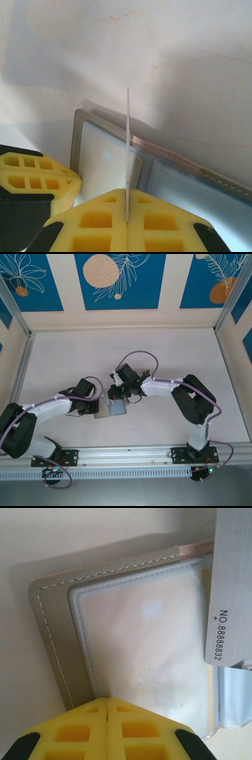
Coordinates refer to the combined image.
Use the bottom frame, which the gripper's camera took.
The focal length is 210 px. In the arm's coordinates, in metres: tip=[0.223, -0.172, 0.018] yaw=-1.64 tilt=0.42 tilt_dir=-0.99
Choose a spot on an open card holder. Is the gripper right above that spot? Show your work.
Open card holder: at (60, 641)
Going straight down, the gripper lands at: (103, 702)
Offset right in the image ≈ -0.018 m
Offset up in the image ≈ 0.032 m
Image right, in the arm's axes = (cos(yaw), sin(yaw)) = (cos(-1.64), sin(-1.64)) = (-0.069, -0.998)
Image up, in the arm's axes = (-sin(yaw), cos(yaw)) = (0.998, -0.069)
Move = offset right · image right + offset up · image up = -0.018 · (-0.069, -0.998) + 0.032 · (0.998, -0.069) = (0.033, 0.016) m
New position = tip + move = (0.223, -0.172) + (0.033, 0.016) = (0.256, -0.156) m
Distance to move = √(0.033² + 0.016²) = 0.037 m
Lined up (within 0.02 m)? 0.037 ≥ 0.02, so no
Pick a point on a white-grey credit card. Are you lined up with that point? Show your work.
White-grey credit card: at (247, 575)
Going straight down, the gripper lands at: (103, 702)
Offset right in the image ≈ 0.047 m
Offset up in the image ≈ 0.055 m
Image right, in the arm's axes = (cos(yaw), sin(yaw)) = (cos(-1.64), sin(-1.64)) = (-0.069, -0.998)
Image up, in the arm's axes = (-sin(yaw), cos(yaw)) = (0.998, -0.069)
Move = offset right · image right + offset up · image up = 0.047 · (-0.069, -0.998) + 0.055 · (0.998, -0.069) = (0.052, -0.051) m
New position = tip + move = (0.223, -0.172) + (0.052, -0.051) = (0.275, -0.223) m
Distance to move = √(0.052² + (-0.051)²) = 0.073 m
Lined up (within 0.02 m)? 0.073 ≥ 0.02, so no
